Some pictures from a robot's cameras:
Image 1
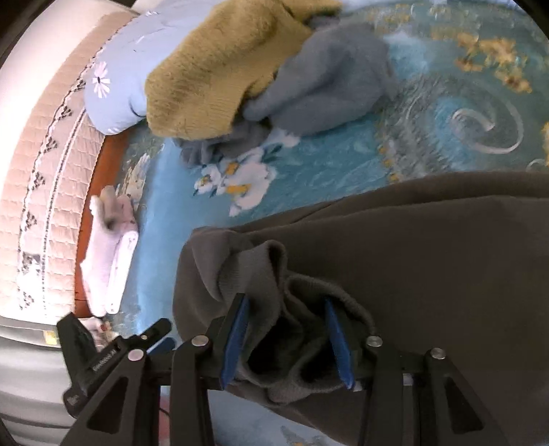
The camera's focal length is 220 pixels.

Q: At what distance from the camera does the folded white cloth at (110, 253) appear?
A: About 43.9 cm.
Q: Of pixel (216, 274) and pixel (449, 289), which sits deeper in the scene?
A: Pixel (216, 274).
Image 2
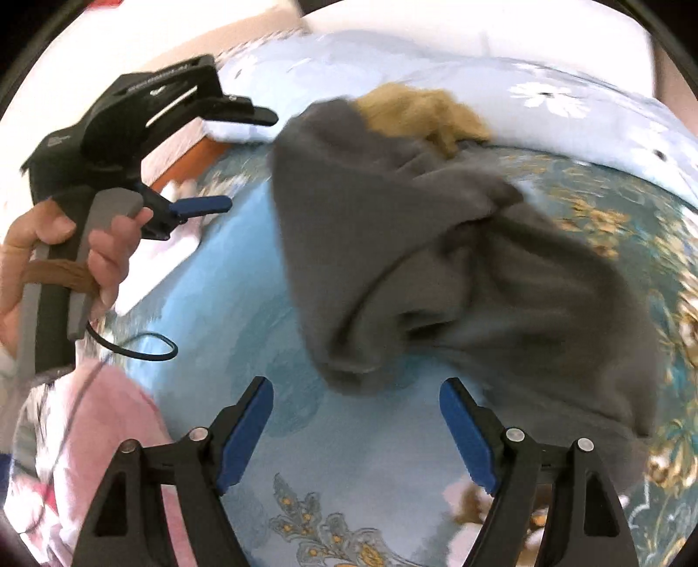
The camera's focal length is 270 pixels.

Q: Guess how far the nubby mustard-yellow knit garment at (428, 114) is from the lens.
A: About 28.2 cm.
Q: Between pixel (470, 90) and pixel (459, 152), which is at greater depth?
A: Pixel (470, 90).
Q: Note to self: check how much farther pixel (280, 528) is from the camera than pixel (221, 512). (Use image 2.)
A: About 14.3 cm.
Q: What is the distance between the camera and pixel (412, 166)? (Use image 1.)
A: About 15.0 cm.
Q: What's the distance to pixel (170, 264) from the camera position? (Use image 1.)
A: About 35.6 cm.
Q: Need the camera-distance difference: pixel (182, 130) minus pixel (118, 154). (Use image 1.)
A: About -56.6 cm.
